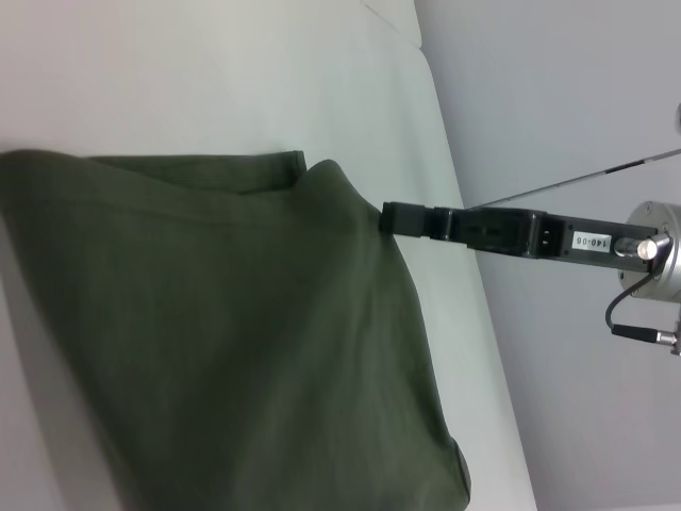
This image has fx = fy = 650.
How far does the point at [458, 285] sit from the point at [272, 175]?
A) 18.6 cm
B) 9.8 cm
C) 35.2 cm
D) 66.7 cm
C) 35.2 cm
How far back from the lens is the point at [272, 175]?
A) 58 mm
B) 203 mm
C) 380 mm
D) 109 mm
C) 380 mm
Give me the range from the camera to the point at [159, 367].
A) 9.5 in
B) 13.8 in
A) 9.5 in
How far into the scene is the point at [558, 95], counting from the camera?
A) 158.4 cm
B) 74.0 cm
B) 74.0 cm
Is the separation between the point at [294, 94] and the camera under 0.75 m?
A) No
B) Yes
B) Yes
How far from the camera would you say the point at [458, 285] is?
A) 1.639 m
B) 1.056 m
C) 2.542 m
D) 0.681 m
D) 0.681 m
